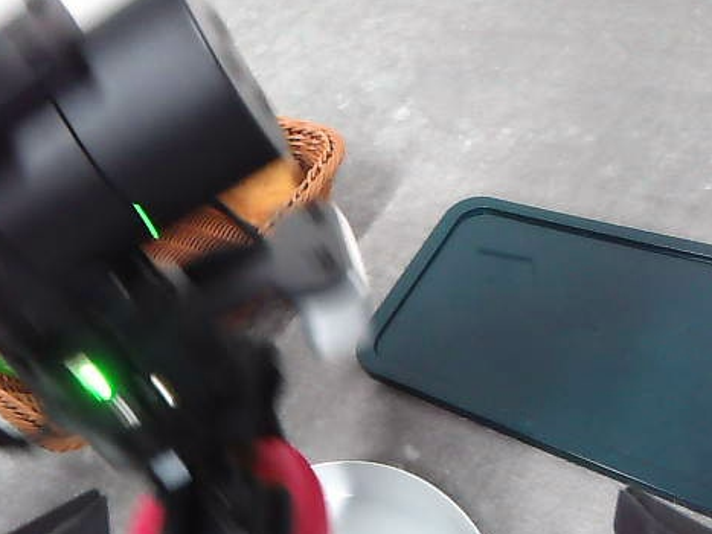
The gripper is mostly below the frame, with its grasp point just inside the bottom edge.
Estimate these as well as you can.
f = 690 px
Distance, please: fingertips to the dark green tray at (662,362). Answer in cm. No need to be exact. 31 cm
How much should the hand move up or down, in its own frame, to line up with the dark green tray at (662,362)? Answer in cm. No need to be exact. down: 7 cm
